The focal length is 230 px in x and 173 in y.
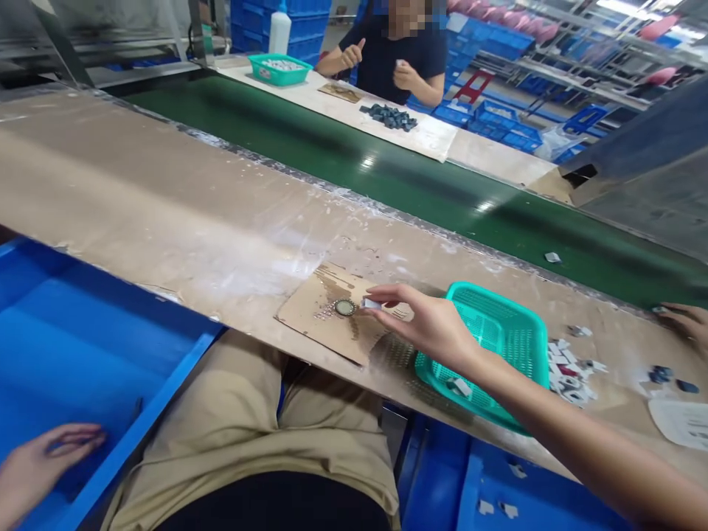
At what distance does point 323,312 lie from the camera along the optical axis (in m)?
0.331

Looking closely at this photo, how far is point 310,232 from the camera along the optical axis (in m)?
0.414

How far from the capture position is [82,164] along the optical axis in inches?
12.24

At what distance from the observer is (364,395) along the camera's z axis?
1.413ft

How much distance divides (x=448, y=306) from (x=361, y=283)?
0.488 ft

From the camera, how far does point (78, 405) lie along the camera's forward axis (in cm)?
31.6

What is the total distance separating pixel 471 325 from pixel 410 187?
42.9 centimetres

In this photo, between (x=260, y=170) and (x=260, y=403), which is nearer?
(x=260, y=403)

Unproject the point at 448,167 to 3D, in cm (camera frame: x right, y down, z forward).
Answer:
(26.6, -38.3, 77.1)

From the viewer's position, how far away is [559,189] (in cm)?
95.3

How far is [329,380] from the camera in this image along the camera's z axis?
431 mm

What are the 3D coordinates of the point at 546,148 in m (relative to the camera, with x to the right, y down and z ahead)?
(2.058, -1.723, 3.151)

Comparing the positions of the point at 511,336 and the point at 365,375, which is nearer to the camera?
the point at 365,375

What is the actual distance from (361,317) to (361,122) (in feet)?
2.633

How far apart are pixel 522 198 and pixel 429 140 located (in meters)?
0.372

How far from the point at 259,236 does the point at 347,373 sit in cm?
29.3

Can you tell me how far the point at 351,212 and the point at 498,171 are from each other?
2.180 ft

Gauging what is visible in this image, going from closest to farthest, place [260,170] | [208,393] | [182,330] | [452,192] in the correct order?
[208,393]
[182,330]
[260,170]
[452,192]

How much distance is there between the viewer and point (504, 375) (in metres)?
0.255

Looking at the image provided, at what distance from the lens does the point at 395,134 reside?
779 mm

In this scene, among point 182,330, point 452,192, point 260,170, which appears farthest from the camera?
point 452,192

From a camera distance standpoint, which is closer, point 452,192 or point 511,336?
point 511,336

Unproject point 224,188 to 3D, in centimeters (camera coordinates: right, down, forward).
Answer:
(-24.2, -19.3, 39.6)
